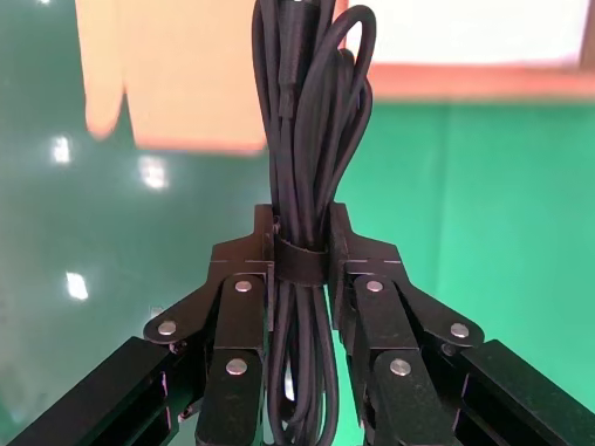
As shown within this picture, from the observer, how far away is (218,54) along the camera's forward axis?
1.145 feet

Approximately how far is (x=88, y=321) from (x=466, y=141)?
22.73 inches

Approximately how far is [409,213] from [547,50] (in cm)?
12.9

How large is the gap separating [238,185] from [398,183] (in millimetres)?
149

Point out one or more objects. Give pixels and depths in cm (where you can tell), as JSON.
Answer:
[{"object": "data cable", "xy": [303, 101]}, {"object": "box", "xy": [500, 83], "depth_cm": 28.5}]

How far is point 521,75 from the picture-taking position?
11.01 inches

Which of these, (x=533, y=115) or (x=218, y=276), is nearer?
(x=218, y=276)

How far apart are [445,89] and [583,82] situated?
0.234ft

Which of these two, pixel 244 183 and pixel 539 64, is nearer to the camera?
pixel 539 64

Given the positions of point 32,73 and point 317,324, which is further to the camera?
point 32,73

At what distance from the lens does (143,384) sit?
0.094 metres

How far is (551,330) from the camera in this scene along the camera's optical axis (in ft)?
1.048

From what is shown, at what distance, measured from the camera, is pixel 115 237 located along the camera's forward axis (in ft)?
1.918

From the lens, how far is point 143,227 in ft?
1.782

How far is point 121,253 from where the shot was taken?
0.588 metres

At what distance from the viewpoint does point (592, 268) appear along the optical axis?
29.5 centimetres

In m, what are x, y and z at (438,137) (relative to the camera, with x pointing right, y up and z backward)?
(0.088, 0.054, -0.324)

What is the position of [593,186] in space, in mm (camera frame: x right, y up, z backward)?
(160, 20, -283)
